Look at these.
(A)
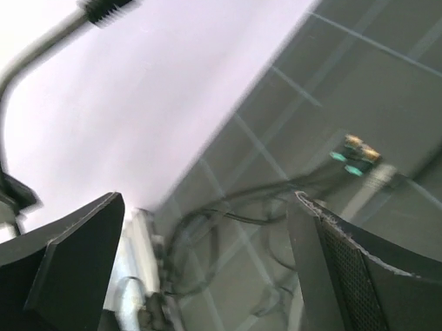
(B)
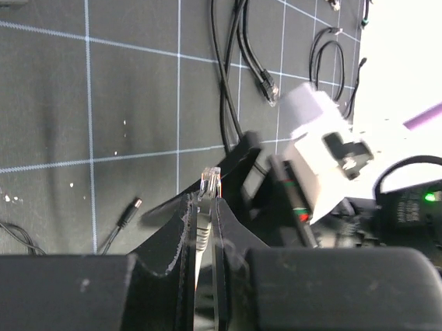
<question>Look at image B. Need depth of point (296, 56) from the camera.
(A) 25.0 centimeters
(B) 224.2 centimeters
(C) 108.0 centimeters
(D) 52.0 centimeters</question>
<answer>(D)</answer>
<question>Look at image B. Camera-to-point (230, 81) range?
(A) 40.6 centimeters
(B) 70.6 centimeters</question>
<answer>(A)</answer>
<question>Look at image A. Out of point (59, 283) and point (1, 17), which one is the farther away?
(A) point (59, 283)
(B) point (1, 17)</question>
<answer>(B)</answer>
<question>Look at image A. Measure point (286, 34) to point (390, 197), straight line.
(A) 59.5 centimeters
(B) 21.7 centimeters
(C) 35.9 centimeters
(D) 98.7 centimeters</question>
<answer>(C)</answer>
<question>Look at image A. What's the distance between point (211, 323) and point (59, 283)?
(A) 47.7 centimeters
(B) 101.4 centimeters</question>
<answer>(A)</answer>
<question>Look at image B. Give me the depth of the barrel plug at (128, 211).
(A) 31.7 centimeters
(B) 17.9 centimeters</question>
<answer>(A)</answer>
